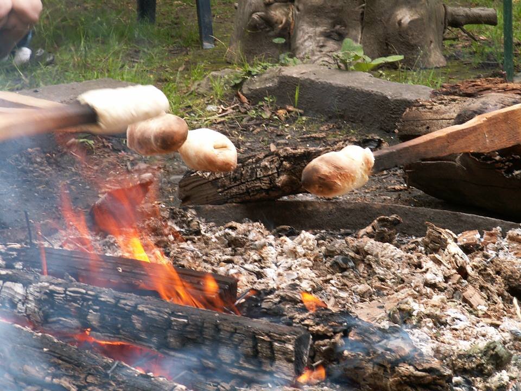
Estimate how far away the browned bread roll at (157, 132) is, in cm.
234.0
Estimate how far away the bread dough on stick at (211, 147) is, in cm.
256.2
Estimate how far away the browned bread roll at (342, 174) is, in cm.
241.8
